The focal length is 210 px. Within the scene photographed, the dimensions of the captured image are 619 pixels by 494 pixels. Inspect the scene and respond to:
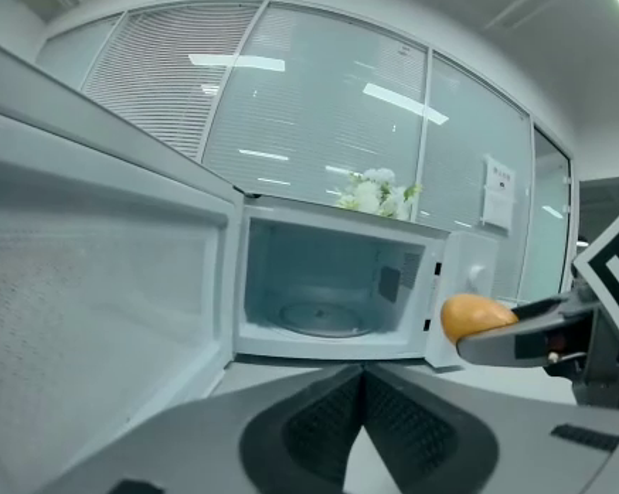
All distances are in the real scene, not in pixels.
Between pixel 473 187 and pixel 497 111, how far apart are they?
747 millimetres

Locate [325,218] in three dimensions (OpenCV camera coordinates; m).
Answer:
(0.022, -0.041, 0.309)

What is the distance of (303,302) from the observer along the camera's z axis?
0.516m

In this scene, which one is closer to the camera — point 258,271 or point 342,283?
point 258,271

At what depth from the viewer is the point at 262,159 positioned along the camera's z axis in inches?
38.66

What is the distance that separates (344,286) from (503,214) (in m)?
1.356

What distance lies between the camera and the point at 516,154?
42.67 inches

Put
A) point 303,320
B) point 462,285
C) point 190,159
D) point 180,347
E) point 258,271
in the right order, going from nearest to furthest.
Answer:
point 190,159
point 180,347
point 462,285
point 303,320
point 258,271

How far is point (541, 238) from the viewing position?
1204 mm

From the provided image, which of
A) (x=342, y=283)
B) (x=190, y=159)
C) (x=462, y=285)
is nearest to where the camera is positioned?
(x=190, y=159)

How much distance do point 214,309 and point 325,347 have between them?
17.2cm

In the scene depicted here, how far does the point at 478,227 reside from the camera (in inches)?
42.36

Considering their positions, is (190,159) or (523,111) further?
(523,111)

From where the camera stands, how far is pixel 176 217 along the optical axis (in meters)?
0.177

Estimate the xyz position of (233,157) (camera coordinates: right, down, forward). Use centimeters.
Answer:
(-36.3, -41.1, 97.5)

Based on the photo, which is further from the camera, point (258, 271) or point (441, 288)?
point (258, 271)

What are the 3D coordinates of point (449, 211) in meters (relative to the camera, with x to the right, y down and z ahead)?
(0.796, -0.220, 1.056)

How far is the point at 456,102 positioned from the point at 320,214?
1461mm

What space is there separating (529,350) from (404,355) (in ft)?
0.871

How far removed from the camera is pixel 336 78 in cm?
98.4

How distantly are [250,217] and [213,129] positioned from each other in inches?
36.31

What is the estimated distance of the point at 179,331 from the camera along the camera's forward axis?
0.192m

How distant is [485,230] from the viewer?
1.082 m
